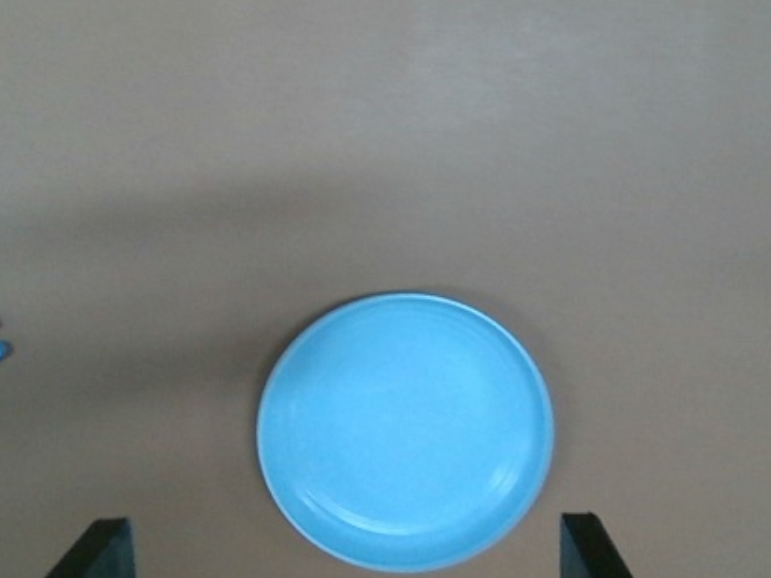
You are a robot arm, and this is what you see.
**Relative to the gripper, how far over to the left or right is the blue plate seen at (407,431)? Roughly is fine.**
0.02 metres right

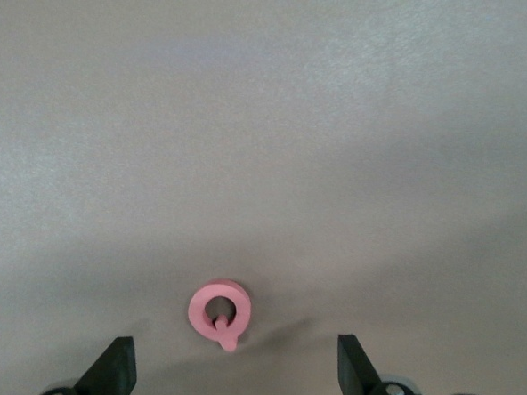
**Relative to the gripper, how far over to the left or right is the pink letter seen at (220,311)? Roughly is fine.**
0.01 metres left

